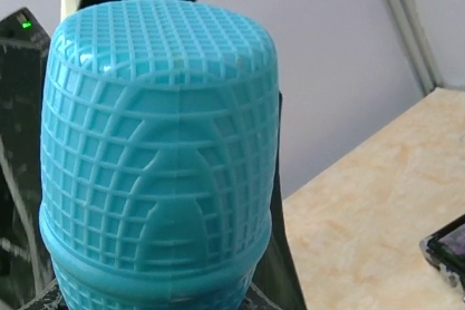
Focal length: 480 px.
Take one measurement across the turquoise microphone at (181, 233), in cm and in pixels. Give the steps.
True span ≈ 4.1 cm
Endpoints: (40, 232), (268, 235)
Span in pixels = √((268 − 40)² + (235 − 232)²) = 228 px
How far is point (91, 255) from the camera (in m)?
0.080
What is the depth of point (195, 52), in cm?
6.9
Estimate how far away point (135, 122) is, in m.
0.068
